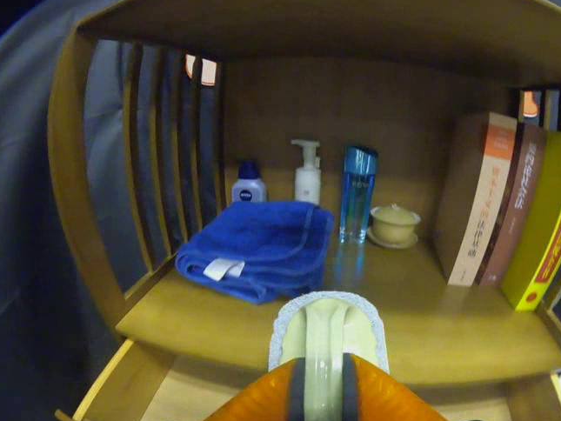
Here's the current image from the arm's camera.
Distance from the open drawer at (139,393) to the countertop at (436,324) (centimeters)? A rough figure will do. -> 39
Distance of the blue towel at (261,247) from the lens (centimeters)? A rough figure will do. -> 35
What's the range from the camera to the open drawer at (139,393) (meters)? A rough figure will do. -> 0.26
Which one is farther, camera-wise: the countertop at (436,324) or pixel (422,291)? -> pixel (422,291)
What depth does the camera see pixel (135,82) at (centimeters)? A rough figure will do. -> 28
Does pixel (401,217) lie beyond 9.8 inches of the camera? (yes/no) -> yes
